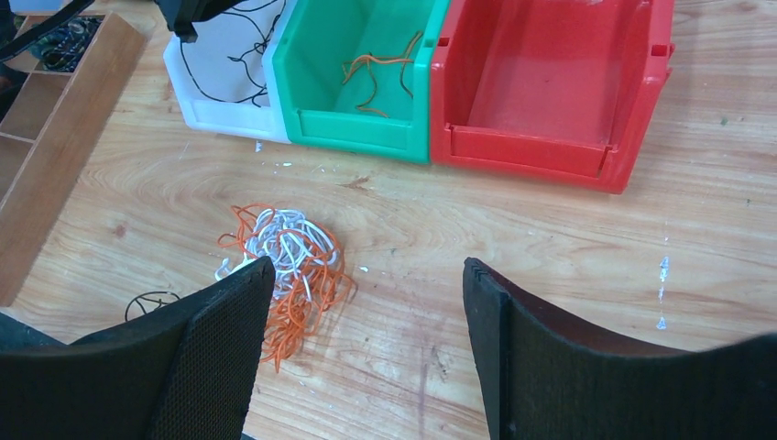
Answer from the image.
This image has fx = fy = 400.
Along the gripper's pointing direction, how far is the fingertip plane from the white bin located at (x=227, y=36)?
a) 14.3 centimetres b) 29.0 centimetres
b
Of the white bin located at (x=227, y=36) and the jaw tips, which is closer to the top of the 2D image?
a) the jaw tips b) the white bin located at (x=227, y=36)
b
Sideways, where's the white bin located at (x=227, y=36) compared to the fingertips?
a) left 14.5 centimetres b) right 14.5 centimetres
a
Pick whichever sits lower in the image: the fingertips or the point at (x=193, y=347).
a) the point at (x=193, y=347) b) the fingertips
a
